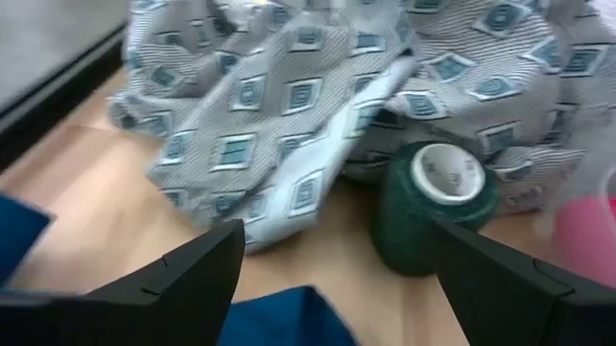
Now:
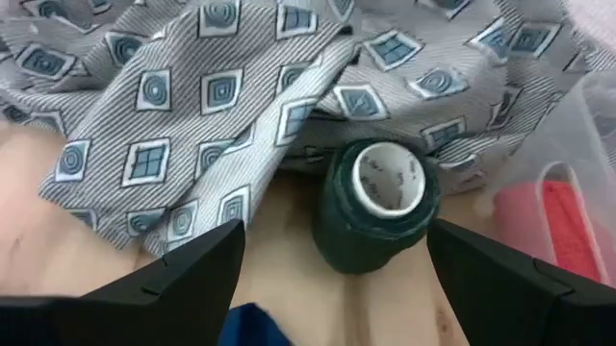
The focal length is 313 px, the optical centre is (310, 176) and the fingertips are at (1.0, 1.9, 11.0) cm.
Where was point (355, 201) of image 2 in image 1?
[417, 188]
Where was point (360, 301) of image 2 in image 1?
[418, 305]
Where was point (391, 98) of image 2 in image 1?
[450, 100]
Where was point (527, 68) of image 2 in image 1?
[581, 87]
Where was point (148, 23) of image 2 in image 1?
[246, 45]
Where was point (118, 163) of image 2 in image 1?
[212, 151]
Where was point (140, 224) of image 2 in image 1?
[222, 204]
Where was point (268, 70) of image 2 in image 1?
[342, 80]
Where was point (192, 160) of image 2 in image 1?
[273, 151]
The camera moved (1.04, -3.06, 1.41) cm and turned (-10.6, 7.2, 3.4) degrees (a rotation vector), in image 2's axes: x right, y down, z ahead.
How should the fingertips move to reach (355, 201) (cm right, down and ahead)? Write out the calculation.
Same point in image 1: (417, 188)
Lens distortion: small
Without the rotation = (417, 188) rotated by (10.6, -7.2, -3.4) degrees = (374, 125)
Parallax in y = 125 - 201 = -76 px
Pixels from centre = 125 - 176 = -51 px
Depth = (focal length * move down - pixels from centre * move ahead) / parallax = (313 * (-3.06) - (-51) * 1.41) / (-76) = (-957.78 - (-71.91)) / (-76) = -885.87 / (-76) = 11.7 cm
Right of the camera = (x - centre x) * depth / focal length = (355 - 310) * 11.7 / 313 = 1.7 cm
Down from the camera = (y - centre y) * depth / focal length = (201 - 176) * 11.7 / 313 = 0.9 cm
From the fingertips = (right, down, depth) - fingertips = (1.7, 0.9, 11.7) - (1.0, 1.9, 11.0) = (0.7, -1.0, 0.7) cm
Between the fingers? maybe
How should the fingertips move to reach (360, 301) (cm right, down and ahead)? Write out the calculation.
Same point in image 1: (418, 305)
Lens distortion: small
Without the rotation = (418, 305) rotated by (10.6, -7.2, -3.4) degrees = (376, 233)
Parallax in y = 233 - 301 = -68 px
Pixels from centre = 233 - 176 = 57 px
Depth = (focal length * move down - pixels from centre * move ahead) / parallax = (313 * (-3.06) - 57 * 1.41) / (-68) = (-957.78 - 80.37) / (-68) = -1038.15 / (-68) = 15.3 cm
Right of the camera = (x - centre x) * depth / focal length = (360 - 310) * 15.3 / 313 = 2.4 cm
Down from the camera = (y - centre y) * depth / focal length = (301 - 176) * 15.3 / 313 = 6.1 cm
From the fingertips = (right, down, depth) - fingertips = (2.4, 6.1, 15.3) - (1.0, 1.9, 11.0) = (1.4, 4.2, 4.3) cm
Between the fingers? no
